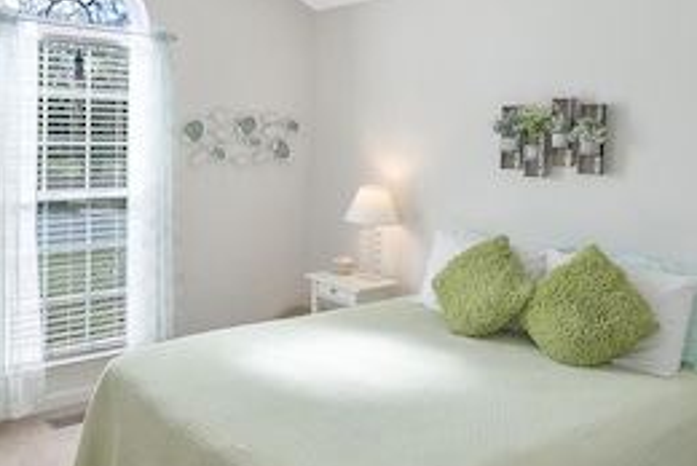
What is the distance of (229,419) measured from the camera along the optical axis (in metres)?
2.12

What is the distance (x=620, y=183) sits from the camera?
3.19 m

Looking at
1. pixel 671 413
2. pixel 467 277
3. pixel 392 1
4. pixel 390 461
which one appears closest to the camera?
pixel 390 461

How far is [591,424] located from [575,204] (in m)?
1.33

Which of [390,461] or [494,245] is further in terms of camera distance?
[494,245]

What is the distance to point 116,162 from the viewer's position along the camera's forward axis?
147 inches

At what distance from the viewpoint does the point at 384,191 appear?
4.07 metres

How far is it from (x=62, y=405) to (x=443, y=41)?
2.87m

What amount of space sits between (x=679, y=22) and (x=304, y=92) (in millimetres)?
2306

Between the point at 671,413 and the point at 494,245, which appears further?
the point at 494,245

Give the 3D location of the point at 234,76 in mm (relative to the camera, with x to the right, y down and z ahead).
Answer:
(-726, -987, 4105)

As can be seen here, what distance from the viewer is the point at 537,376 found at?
8.66ft

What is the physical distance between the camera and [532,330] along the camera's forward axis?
2971 mm

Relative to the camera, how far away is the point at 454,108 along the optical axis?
3.80 meters

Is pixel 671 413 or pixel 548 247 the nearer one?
pixel 671 413

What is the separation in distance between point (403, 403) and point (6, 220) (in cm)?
216

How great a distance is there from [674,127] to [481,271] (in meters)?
0.98

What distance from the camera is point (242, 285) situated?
440cm

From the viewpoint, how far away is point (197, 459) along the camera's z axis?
204 centimetres

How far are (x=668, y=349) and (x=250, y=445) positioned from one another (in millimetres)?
1644

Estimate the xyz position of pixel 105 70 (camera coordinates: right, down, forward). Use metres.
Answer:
(-1.37, -0.91, 3.58)

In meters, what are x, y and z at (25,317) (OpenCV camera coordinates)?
(-1.68, 0.43, 3.41)

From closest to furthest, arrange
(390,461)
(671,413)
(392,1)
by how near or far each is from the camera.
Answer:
1. (390,461)
2. (671,413)
3. (392,1)
